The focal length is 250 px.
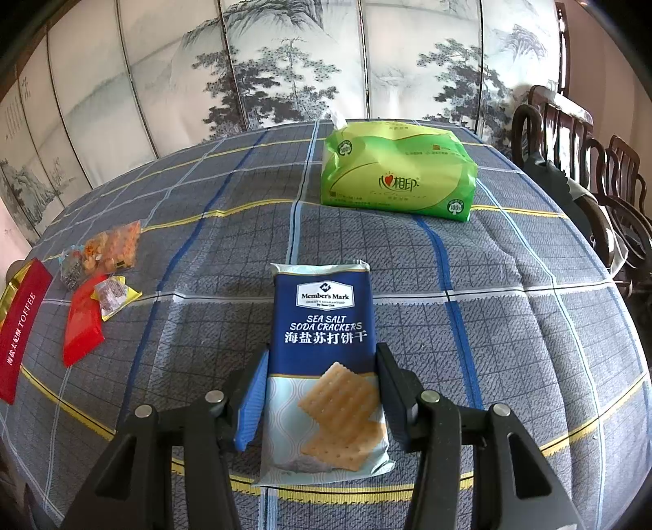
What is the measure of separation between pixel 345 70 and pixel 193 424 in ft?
3.433

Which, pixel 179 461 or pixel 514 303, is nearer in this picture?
pixel 179 461

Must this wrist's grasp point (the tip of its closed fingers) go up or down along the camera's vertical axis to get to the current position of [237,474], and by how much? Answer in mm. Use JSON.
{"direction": "down", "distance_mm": 56}

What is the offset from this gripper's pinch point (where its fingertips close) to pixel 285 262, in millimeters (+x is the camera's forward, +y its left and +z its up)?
(43, 26, 50)

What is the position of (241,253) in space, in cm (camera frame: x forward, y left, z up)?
(18.4, 6.1, 2.2)

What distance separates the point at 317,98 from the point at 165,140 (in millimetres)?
692

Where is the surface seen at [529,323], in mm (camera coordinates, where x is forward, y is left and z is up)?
(119, -135, -27)

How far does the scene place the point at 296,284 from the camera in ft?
0.410

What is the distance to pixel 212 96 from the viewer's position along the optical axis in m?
0.699

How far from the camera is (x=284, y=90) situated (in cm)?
72.2

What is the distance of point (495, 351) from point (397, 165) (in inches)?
5.80

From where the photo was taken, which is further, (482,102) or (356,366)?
(482,102)

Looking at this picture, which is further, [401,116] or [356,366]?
[401,116]

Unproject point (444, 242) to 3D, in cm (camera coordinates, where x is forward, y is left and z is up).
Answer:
(16.6, -9.0, 2.9)

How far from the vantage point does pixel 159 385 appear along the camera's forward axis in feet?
0.385

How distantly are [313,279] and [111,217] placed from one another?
40.6 centimetres

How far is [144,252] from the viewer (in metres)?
0.209

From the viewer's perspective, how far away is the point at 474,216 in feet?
0.634

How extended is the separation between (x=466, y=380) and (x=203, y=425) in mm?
121

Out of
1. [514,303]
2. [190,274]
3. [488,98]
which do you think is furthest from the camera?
[488,98]

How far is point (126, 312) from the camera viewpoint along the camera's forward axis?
0.515 ft

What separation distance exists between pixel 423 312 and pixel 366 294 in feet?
0.132

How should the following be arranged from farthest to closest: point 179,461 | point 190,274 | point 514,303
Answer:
point 190,274, point 514,303, point 179,461

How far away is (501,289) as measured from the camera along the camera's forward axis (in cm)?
13.9

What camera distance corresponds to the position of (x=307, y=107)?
790 mm

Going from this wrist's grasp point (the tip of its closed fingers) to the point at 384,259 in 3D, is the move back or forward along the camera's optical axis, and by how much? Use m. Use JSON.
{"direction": "forward", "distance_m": 0.034}

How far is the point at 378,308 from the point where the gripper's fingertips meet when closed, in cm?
4.0
